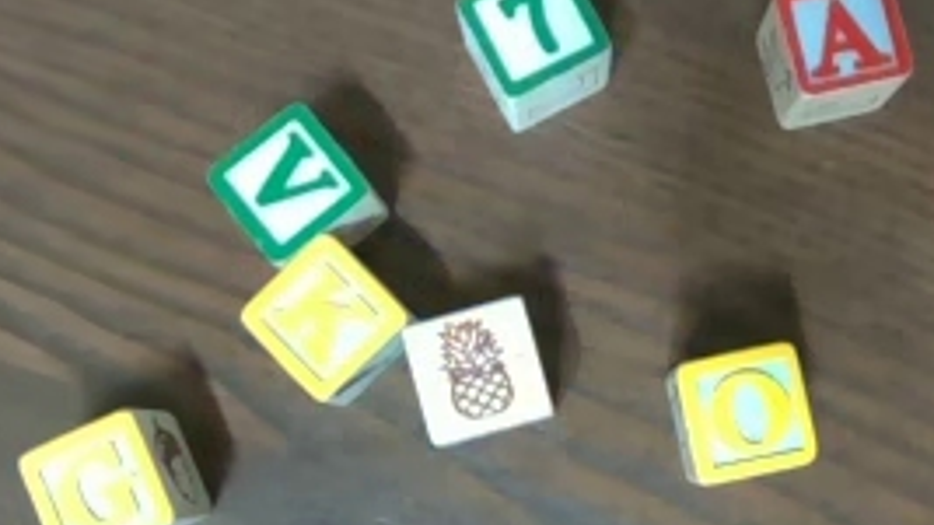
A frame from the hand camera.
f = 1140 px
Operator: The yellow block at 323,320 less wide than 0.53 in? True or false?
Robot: false
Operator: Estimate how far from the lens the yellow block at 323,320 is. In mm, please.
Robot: The camera is 274 mm from the yellow block at 323,320.
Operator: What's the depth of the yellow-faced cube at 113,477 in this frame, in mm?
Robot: 271 mm from the camera.
